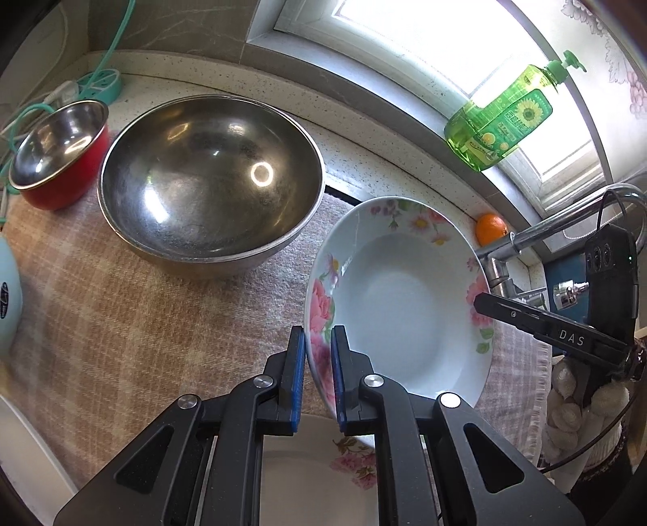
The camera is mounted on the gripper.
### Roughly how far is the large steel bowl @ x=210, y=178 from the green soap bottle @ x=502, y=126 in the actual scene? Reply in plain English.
The distance is about 362 mm.

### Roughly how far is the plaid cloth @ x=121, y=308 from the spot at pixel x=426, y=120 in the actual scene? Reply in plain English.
The distance is about 437 mm.

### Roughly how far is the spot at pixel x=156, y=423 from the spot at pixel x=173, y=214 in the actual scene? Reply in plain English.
The distance is about 142 mm.

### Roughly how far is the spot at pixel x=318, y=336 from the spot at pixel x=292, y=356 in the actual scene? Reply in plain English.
The distance is about 29 mm.

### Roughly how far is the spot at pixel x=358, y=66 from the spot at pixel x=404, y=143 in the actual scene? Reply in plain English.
The distance is about 156 mm.

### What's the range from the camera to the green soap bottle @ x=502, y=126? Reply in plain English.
Maybe 229 mm.

